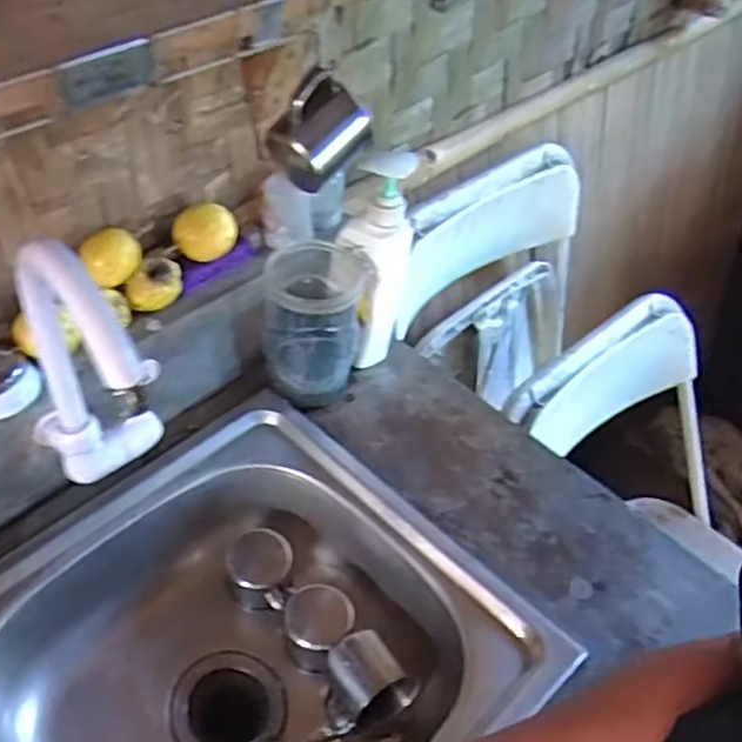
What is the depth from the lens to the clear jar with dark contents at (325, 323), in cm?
78.0
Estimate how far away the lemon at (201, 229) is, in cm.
74.7
